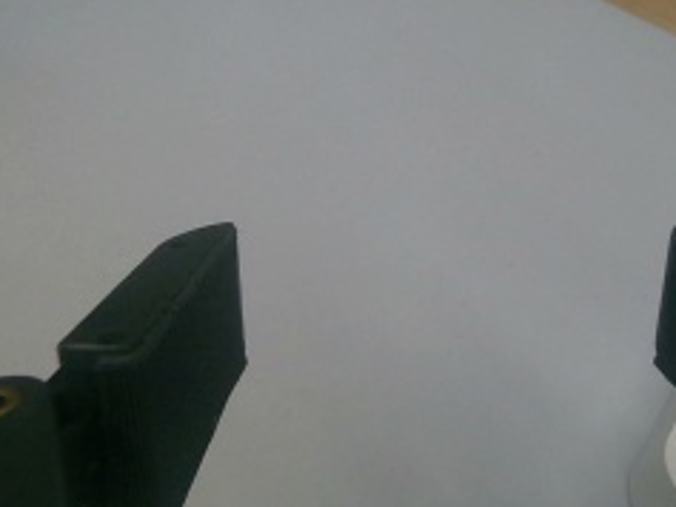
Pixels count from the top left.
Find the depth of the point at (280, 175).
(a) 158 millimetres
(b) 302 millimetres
b
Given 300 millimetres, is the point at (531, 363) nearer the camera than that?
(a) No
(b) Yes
b
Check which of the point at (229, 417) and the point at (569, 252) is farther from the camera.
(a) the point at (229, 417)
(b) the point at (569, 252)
b
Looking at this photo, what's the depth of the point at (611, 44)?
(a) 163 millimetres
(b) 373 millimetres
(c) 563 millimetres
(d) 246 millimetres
b
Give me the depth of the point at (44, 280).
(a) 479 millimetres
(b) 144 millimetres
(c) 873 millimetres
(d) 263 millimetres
d
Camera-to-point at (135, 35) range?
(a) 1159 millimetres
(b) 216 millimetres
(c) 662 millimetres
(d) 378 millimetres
d
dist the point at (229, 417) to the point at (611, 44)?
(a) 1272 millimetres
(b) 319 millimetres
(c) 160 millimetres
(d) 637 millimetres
b
